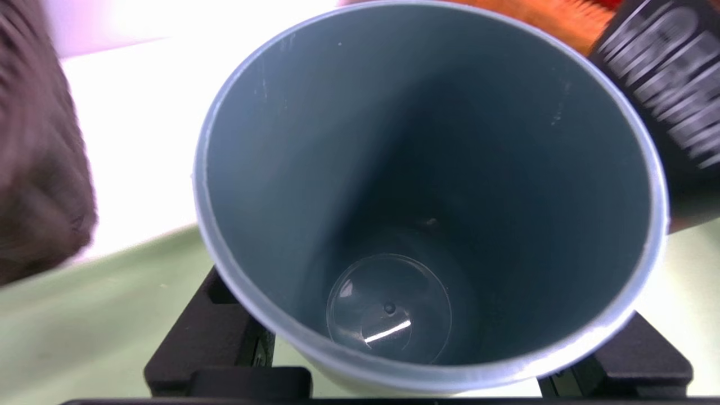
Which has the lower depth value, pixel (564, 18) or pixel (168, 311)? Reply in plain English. Pretty sure it's pixel (168, 311).
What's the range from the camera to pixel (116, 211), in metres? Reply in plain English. Roughly 0.19 m.
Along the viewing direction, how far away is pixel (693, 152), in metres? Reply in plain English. Its depth is about 0.10 m.
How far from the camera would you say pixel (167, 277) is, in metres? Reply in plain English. 0.17 m from the camera.
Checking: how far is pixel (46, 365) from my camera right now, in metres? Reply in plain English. Depth: 0.15 m.
